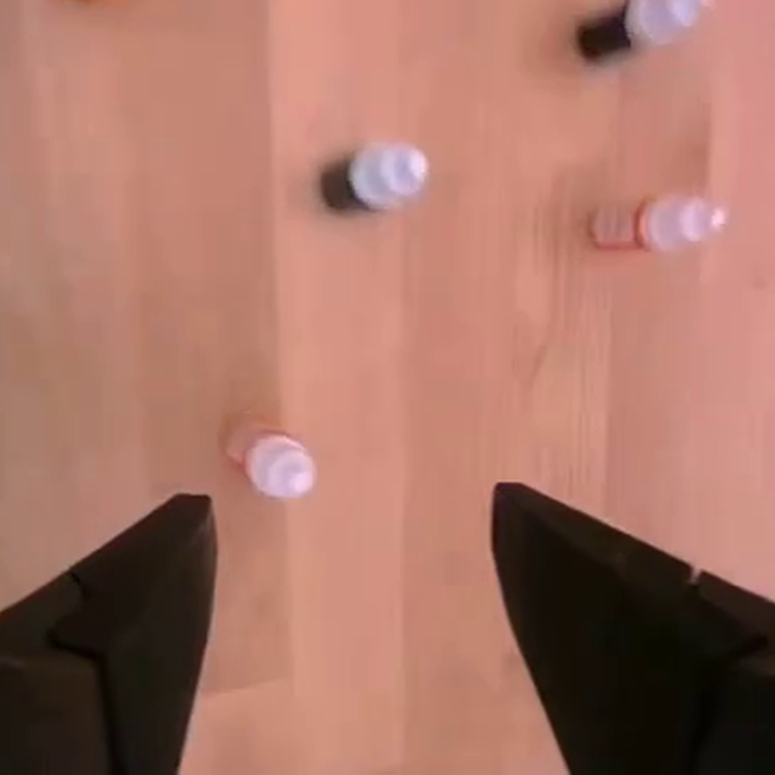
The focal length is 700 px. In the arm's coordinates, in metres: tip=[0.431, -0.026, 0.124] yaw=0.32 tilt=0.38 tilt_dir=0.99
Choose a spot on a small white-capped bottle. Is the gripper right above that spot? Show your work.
Small white-capped bottle: pixel (274, 459)
Where the gripper would land: (203, 397)
Gap right in the image ≈ 0.016 m
Gap up in the image ≈ -0.015 m
Image right, in the arm's axes = (cos(yaw), sin(yaw)) = (cos(0.32), sin(0.32)) = (0.949, 0.315)
Image up, in the arm's axes = (-sin(yaw), cos(yaw)) = (-0.315, 0.949)
Move = gap right × image right + gap up × image up = 0.016 × (0.949, 0.315) + (-0.015) × (-0.315, 0.949) = (0.020, -0.009) m
Target = tip + move = (0.431, -0.026) + (0.020, -0.009) = (0.451, -0.035) m
Distance to move = √(0.020² + (-0.009)²) = 0.022 m
Lined up (within 0.02 m)? 0.022 ≥ 0.02, so no
